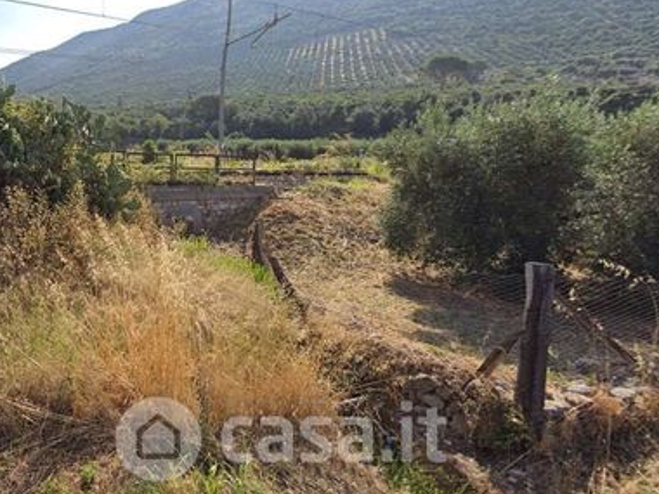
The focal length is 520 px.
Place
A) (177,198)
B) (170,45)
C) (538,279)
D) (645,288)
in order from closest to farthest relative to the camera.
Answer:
(538,279) < (645,288) < (177,198) < (170,45)

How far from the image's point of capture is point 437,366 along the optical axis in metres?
4.26

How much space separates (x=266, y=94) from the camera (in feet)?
194

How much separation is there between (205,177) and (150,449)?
1220cm

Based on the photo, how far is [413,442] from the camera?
377 cm

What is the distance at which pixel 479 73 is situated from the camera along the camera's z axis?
5585 centimetres

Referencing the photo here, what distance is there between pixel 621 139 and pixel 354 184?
9072 mm

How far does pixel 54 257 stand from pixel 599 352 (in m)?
5.36

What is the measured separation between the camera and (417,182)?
30.4ft

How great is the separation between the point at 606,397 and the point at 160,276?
3389 mm

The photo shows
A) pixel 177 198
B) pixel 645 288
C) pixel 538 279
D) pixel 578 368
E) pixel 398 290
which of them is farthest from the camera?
pixel 177 198

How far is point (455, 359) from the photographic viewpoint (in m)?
4.70

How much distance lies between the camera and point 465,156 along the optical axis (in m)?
8.64

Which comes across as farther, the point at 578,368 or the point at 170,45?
the point at 170,45

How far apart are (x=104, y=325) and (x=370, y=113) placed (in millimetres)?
43458

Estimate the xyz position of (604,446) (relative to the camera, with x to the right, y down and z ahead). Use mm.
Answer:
(1871, 1373, 3760)

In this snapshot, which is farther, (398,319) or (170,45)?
(170,45)

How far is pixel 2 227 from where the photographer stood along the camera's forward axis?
4501 mm

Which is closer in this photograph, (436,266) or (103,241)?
(103,241)

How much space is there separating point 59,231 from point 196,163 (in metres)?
16.0

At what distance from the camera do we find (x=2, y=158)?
17.9 feet

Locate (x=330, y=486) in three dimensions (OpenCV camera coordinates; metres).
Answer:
(0.00, 1.30, 2.83)

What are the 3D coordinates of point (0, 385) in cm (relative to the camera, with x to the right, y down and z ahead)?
(-209, 88, 312)
